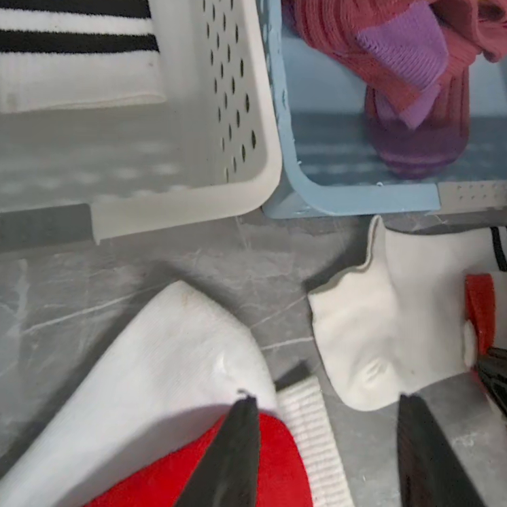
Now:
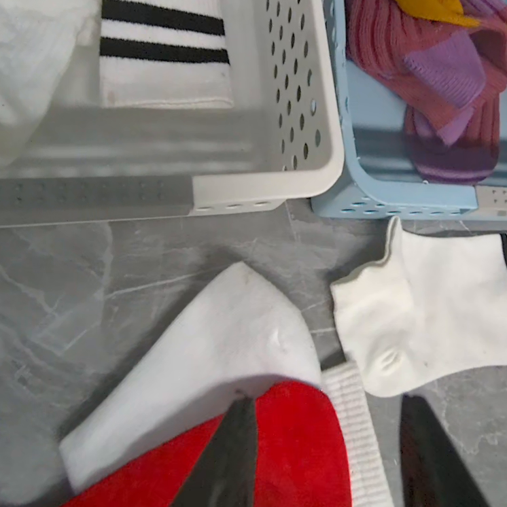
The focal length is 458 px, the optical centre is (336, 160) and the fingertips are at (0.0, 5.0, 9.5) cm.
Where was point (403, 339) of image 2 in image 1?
[388, 348]
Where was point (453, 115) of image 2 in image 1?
[416, 96]
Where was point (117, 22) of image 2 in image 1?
[12, 11]
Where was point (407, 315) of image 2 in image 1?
[392, 321]
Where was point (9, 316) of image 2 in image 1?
out of view
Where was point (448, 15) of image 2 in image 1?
out of view
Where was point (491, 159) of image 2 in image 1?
[461, 139]
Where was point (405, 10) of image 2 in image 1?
out of view
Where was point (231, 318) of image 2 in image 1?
[170, 346]
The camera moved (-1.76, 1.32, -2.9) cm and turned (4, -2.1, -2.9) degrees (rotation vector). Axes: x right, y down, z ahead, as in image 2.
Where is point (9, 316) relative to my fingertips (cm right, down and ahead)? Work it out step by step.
Match in image 1: out of view, so can't triangulate
Depth ≈ 20.5 cm
Right of the camera ≈ -14.7 cm
Down from the camera ≈ 6.5 cm
Offset = (right, down, depth) - fingertips = (-14.7, 6.5, 20.5) - (0.0, 5.0, 9.5) = (-14.7, 1.5, 11.0) cm
Would closing now pinch that exact spot? no
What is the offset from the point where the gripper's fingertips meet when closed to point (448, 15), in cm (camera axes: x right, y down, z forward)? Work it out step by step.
Match in image 1: out of view, so can't triangulate
Depth ≈ 26.6 cm
Right of the camera ≈ 6.5 cm
Down from the camera ≈ -7.9 cm
Offset = (right, down, depth) - fingertips = (6.5, -7.9, 26.6) - (0.0, 5.0, 9.5) = (6.5, -12.9, 17.1) cm
Would closing now pinch that exact spot? no
